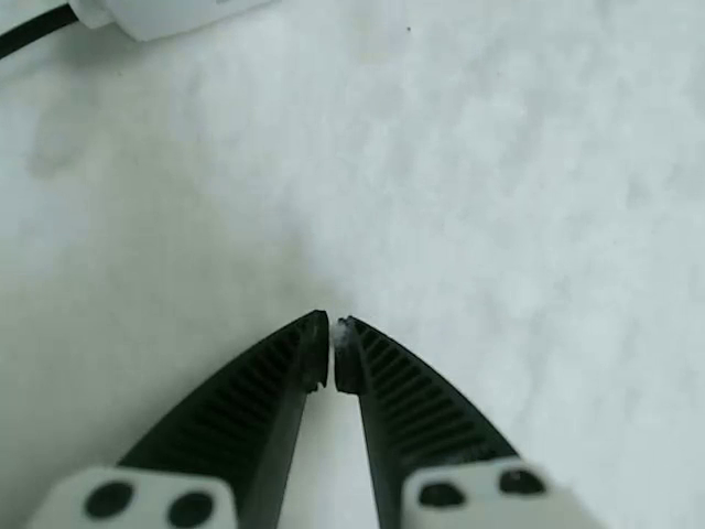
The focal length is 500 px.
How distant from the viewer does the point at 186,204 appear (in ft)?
0.464

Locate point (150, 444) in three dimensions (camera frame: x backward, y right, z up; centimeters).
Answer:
(-8.5, -3.6, -3.1)

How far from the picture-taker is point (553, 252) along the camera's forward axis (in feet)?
0.467

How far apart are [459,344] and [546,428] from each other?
0.108 feet

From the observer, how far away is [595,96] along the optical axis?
147 millimetres

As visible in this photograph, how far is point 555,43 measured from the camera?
149 mm

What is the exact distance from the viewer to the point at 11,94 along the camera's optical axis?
14.3 centimetres

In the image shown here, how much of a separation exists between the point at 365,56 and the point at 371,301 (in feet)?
0.236

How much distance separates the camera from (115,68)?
14.5 centimetres

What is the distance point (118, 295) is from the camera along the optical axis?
0.454 ft

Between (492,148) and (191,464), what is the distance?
0.371 ft

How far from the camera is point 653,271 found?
143mm

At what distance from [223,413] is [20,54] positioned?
0.127 meters

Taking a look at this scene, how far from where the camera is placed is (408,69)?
0.147 m

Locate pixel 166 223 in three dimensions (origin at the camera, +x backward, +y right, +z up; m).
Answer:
(-0.141, -0.056, 0.012)

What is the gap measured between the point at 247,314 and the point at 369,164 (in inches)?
2.17

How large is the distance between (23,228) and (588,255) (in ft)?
0.524

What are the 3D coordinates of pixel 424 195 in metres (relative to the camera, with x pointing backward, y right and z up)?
(-0.143, 0.018, 0.020)
